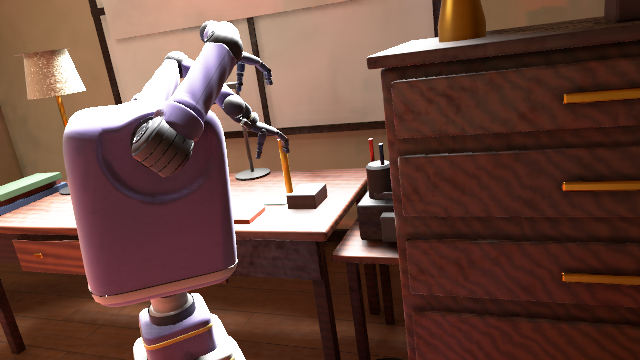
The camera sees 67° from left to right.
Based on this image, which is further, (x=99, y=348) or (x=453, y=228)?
(x=99, y=348)

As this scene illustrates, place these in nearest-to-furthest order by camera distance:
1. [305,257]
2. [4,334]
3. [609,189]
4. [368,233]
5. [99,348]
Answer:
[609,189]
[305,257]
[368,233]
[99,348]
[4,334]

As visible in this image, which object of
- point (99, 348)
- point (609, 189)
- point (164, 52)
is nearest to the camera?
point (609, 189)

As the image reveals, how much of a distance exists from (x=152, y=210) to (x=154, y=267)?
0.450 ft

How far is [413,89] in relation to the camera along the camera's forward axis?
42.91 inches

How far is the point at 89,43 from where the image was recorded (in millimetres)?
3562

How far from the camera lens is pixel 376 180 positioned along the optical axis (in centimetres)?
178.6

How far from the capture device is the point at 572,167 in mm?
1029

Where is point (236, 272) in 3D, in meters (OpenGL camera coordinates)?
(-0.319, -0.353, -1.831)

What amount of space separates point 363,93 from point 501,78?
6.159 feet

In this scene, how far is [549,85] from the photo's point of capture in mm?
994

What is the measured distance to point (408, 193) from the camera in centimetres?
117.4

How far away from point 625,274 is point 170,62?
56.61 inches

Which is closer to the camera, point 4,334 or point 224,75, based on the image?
point 224,75

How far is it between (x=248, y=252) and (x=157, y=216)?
0.724 m

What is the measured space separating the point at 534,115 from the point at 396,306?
1669 millimetres

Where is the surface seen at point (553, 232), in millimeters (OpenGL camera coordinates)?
(541, -122, -1111)

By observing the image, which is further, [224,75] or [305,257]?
[305,257]

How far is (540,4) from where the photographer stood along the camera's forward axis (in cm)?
250.8

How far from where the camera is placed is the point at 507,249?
113.5 centimetres

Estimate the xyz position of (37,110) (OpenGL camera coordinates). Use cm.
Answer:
(-232.9, 57.3, -395.4)

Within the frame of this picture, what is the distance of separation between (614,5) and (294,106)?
218.3 centimetres

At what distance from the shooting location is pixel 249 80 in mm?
3096
